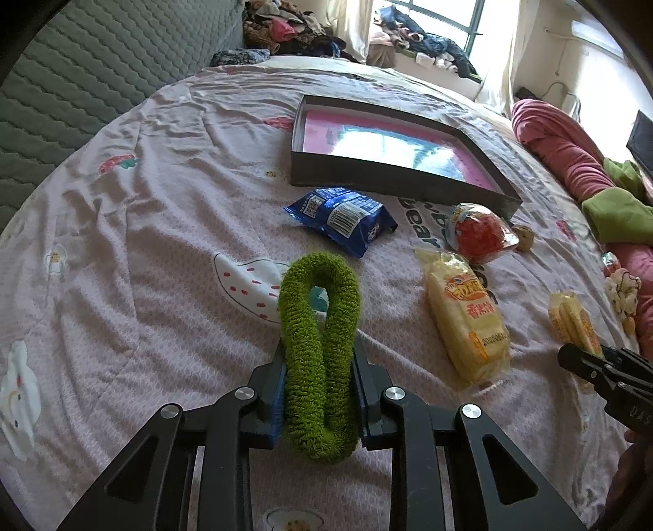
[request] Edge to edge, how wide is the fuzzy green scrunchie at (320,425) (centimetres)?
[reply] Around 2.7 centimetres across.
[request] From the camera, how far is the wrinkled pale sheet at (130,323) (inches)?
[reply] The depth is 4.8 inches.
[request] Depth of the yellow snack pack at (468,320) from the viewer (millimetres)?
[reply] 129 millimetres.
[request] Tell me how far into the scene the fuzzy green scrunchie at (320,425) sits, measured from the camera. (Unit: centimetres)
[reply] Maybe 8.2 centimetres.
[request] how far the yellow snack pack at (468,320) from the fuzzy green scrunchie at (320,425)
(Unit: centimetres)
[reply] Straight line: 10.2 centimetres.
